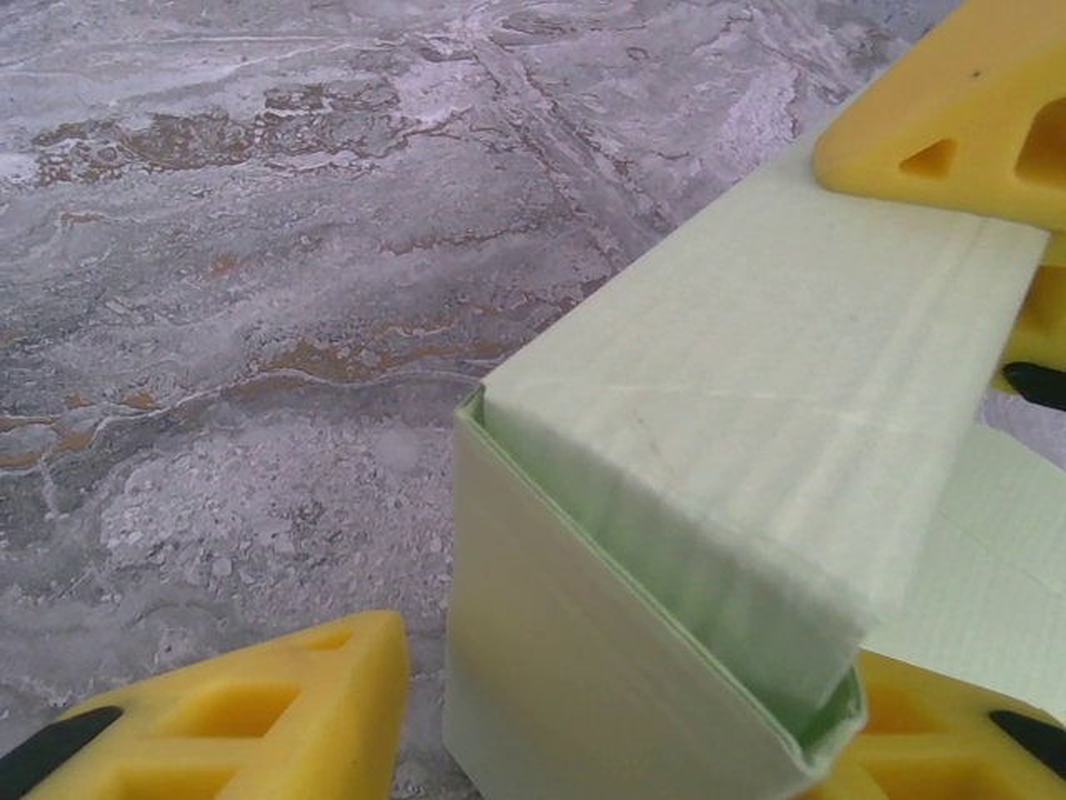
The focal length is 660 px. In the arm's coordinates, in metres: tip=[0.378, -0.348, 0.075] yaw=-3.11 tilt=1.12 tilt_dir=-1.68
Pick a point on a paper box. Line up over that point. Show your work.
Paper box: pixel (667, 550)
Where the gripper would land: (550, 647)
Gap right in the picture ≈ -0.003 m
Gap up in the picture ≈ -0.006 m (measured parallel to the ground, though from here the point appears above the landing spot)
Picture right, in the arm's axes = (cos(yaw), sin(yaw)) = (cos(-3.11), sin(-3.11)) = (-1.000, -0.032)
Picture up, in the arm's axes = (-sin(yaw), cos(yaw)) = (0.032, -1.000)
Move = gap right × picture right + gap up × picture up = -0.003 × (-1.000, -0.032) + (-0.006) × (0.032, -1.000) = (0.003, 0.006) m
Goal = tip + move = (0.378, -0.348) + (0.003, 0.006) = (0.381, -0.342) m
Length of the move = √(0.003² + 0.006²) = 0.007 m
Lined up before the move (within 0.02 m)? 0.007 < 0.02, so yes
